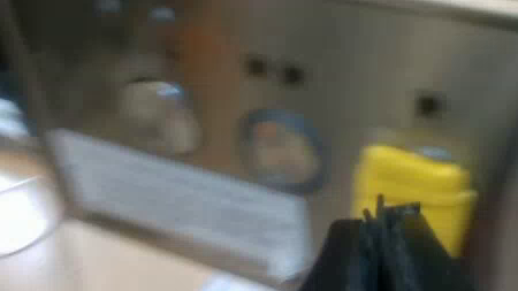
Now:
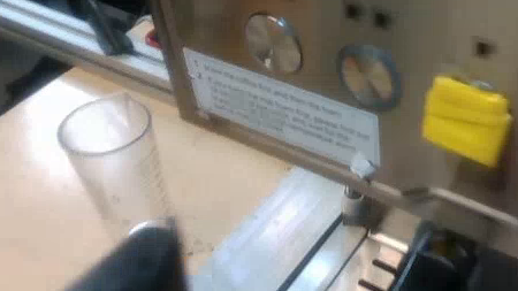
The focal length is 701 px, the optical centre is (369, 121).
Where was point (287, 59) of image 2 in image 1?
[181, 135]
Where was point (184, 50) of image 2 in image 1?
[57, 133]
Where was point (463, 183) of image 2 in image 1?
hidden
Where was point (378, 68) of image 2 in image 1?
[295, 138]
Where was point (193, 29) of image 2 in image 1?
[64, 106]
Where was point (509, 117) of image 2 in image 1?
[471, 194]
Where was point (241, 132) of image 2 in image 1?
[136, 231]
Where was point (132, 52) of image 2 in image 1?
hidden
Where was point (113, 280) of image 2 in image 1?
on the gripper
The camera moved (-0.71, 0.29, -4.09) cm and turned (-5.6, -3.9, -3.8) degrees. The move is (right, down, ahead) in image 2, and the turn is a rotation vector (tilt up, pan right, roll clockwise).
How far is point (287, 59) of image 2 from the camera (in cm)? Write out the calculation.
In image 1: (181, 135)
Lens distortion: small
Corrected for the turn = (181, 135) rotated by (5.6, 3.9, 3.8) degrees = (232, 56)
Shift in x = 232 - 287 = -55 px
Pixels from centre = 232 - 369 = -137 px
Depth = (focal length * move right - pixels from centre * move ahead) / shift = (701 * (-0.71) - (-137) * (-4.09)) / (-55) = (-497.71 - 560.33) / (-55) = -1058.04 / (-55) = 19.2 cm
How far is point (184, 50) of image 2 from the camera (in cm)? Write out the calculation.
In image 1: (57, 133)
Lens distortion: small
Corrected for the turn = (57, 133) rotated by (5.6, 3.9, 3.8) degrees = (113, 46)
Shift in x = 113 - 184 = -71 px
Pixels from centre = 113 - 369 = -256 px
Depth = (focal length * move right - pixels from centre * move ahead) / shift = (701 * (-0.71) - (-256) * (-4.09)) / (-71) = (-497.71 - 1047.04) / (-71) = -1544.75 / (-71) = 21.8 cm
